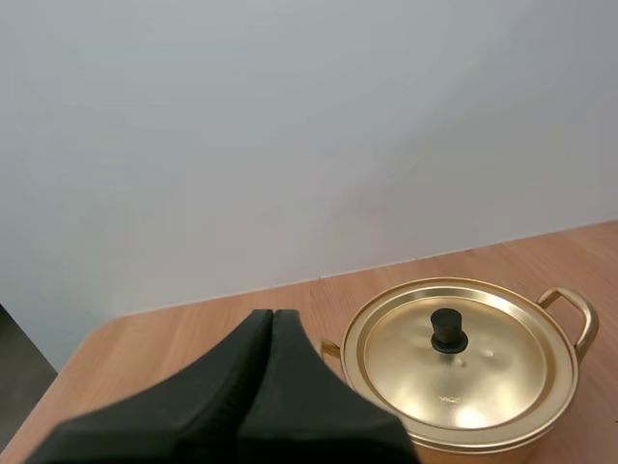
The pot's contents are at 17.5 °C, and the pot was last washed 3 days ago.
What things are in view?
A gold pot with a black-knobbed lid on a wooden table, a pale wall behind it, and the dark gripper in front.
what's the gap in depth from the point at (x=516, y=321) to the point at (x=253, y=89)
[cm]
10.4 cm
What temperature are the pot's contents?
17.5 °C
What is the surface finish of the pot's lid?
It has a shiny, reflective metallic finish with small lettering near the front.
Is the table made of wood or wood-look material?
Yes, it looks like wood.
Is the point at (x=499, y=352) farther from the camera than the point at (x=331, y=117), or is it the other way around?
the point at (x=331, y=117)
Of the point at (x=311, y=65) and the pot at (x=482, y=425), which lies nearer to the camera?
the pot at (x=482, y=425)
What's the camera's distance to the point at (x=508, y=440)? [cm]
22.0 cm
